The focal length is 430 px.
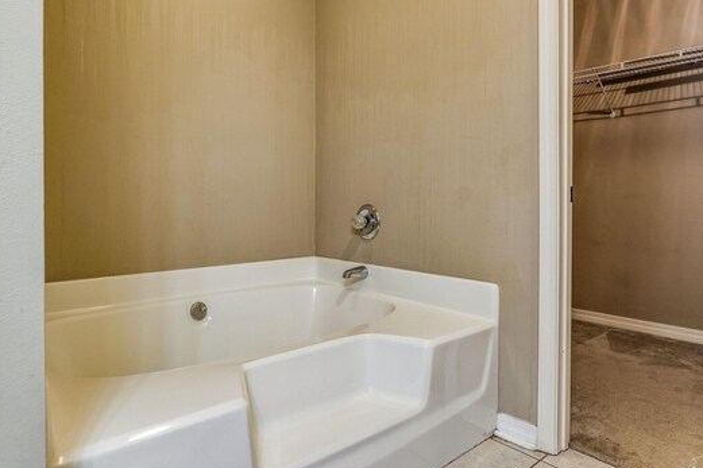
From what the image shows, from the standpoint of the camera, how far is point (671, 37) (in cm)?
270

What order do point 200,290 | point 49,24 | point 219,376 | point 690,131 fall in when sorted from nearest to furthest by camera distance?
point 219,376 < point 49,24 < point 200,290 < point 690,131

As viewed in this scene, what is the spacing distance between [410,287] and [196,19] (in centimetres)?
148

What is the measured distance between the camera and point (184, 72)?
5.84ft

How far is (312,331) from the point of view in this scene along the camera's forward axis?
2071 mm

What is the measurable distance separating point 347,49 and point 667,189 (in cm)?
222

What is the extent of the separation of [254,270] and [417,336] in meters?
0.99

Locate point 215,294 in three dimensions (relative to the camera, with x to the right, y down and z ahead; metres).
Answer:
(-0.60, 0.26, 1.87)

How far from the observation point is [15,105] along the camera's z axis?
0.58 meters

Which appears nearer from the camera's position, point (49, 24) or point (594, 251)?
point (49, 24)

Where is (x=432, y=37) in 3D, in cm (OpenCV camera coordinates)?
(33, -81, 175)

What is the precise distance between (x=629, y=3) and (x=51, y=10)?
330cm

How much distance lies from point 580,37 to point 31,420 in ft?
12.0

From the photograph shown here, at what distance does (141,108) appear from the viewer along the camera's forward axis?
1675 millimetres

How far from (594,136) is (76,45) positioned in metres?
3.13

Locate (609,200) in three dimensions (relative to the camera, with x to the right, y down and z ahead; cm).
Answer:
(177, -24, 304)

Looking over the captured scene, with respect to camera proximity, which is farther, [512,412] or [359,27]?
[359,27]

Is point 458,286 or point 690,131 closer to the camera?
point 458,286

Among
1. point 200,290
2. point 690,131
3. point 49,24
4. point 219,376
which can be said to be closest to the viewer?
point 219,376

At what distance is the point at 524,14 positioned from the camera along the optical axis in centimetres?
148

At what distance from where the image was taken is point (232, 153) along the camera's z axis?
1.97 meters

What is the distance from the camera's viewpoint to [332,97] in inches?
86.2

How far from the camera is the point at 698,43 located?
262 centimetres
